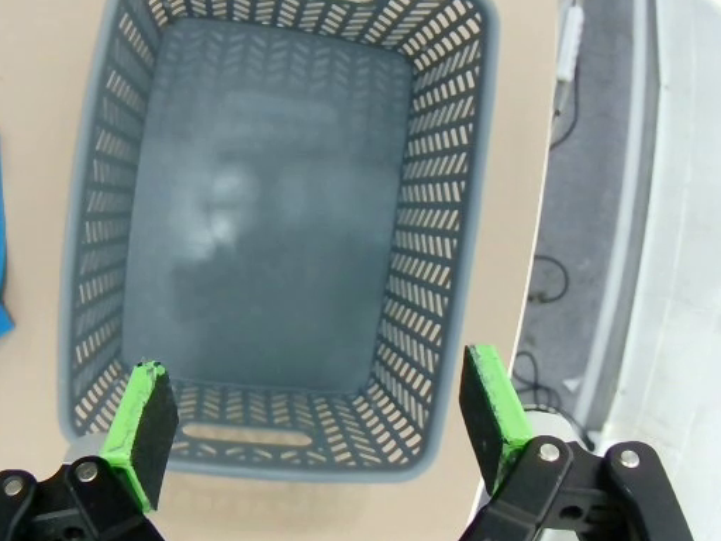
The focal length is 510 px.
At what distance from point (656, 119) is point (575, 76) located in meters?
0.38

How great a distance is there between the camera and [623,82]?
157.3cm

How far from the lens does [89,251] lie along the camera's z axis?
10.84 inches

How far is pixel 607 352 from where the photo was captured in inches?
65.23

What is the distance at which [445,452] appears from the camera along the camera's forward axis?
0.47 metres

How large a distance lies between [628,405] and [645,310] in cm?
34.1

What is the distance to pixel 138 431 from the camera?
10.5 centimetres

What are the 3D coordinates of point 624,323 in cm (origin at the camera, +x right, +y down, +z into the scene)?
(95.6, 19.6, 167.8)

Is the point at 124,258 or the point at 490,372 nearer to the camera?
the point at 490,372

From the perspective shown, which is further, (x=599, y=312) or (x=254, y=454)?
(x=599, y=312)

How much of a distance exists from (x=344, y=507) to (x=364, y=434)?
0.442 feet

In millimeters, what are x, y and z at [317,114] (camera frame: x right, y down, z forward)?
(-35, -127, 404)

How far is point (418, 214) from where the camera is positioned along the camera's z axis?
387mm

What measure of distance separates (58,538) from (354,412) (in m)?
0.32

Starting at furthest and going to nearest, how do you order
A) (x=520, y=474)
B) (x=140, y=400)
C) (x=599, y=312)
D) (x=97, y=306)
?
(x=599, y=312) → (x=97, y=306) → (x=140, y=400) → (x=520, y=474)

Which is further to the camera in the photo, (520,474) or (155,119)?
(155,119)

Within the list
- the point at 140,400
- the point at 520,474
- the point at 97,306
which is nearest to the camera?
the point at 520,474

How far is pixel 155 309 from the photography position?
384 millimetres

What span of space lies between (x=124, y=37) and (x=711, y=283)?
1.66m

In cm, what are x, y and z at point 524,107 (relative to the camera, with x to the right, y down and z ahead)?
(15.8, -15.4, 45.5)

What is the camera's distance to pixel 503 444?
0.330ft

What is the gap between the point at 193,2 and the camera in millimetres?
341

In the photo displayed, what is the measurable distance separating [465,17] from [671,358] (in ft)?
5.20
